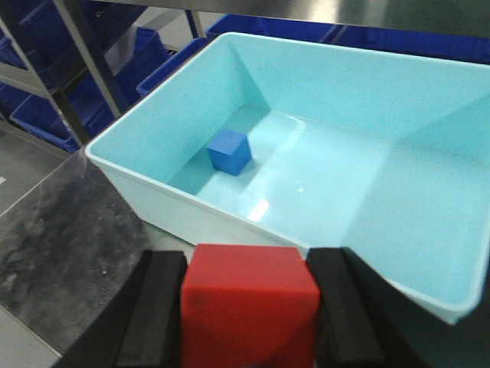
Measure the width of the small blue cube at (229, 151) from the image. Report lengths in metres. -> 0.052 metres
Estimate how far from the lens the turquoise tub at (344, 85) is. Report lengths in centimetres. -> 41.5 centimetres
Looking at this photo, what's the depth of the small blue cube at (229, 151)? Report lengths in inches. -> 15.9 inches
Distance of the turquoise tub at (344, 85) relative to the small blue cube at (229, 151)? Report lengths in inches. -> 5.7 inches
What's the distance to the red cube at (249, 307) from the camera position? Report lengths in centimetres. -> 8.9 centimetres
